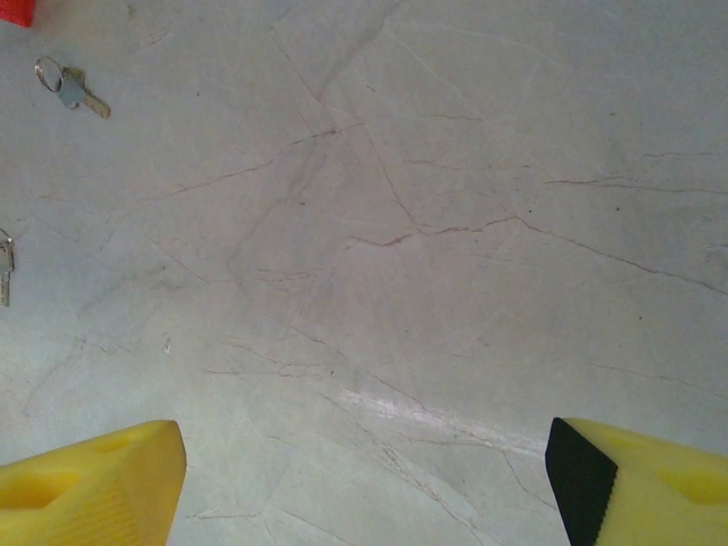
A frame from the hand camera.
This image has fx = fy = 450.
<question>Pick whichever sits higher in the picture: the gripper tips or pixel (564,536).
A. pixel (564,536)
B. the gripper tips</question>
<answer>B</answer>
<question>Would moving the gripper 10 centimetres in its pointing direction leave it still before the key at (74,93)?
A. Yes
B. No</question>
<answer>A</answer>
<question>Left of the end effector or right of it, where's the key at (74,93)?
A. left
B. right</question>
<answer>A</answer>
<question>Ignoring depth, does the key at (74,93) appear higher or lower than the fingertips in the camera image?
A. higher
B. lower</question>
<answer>A</answer>
